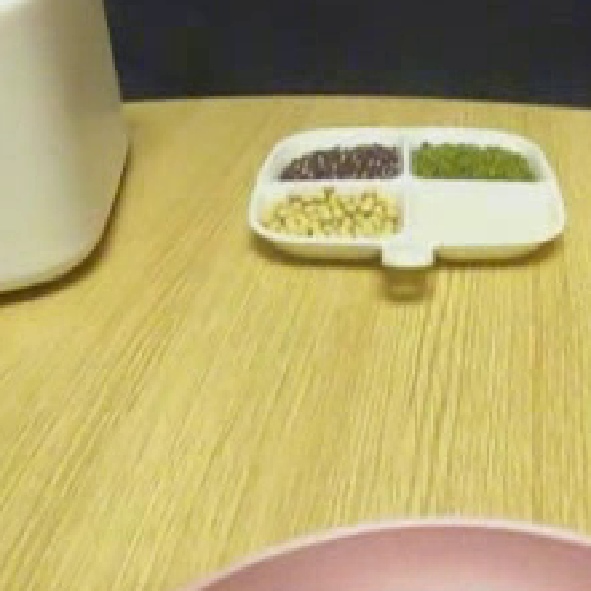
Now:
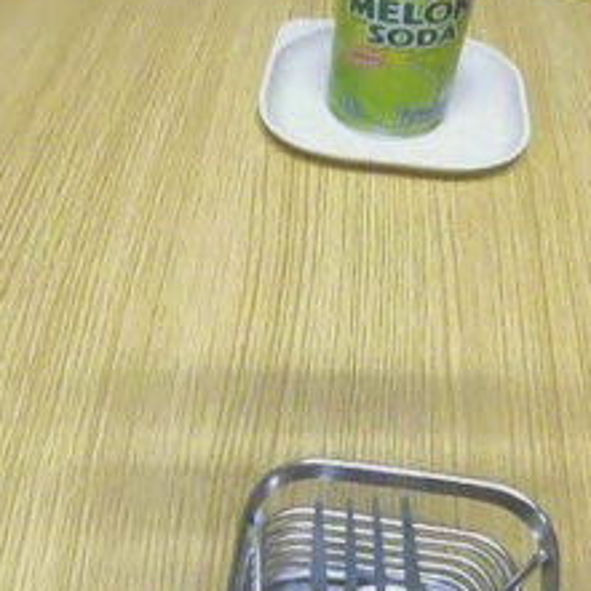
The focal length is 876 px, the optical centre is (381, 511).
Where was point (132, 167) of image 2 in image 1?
out of view
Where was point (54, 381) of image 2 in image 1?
out of view
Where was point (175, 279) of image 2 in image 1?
out of view
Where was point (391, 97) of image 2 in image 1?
out of view
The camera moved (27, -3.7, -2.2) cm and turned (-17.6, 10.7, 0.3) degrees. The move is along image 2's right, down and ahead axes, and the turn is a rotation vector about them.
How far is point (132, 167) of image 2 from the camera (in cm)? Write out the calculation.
Match in image 1: out of view, so can't triangulate
Depth ≈ 38.0 cm
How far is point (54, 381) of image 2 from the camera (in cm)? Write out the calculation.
Match in image 1: out of view, so can't triangulate
Depth ≈ 32.1 cm
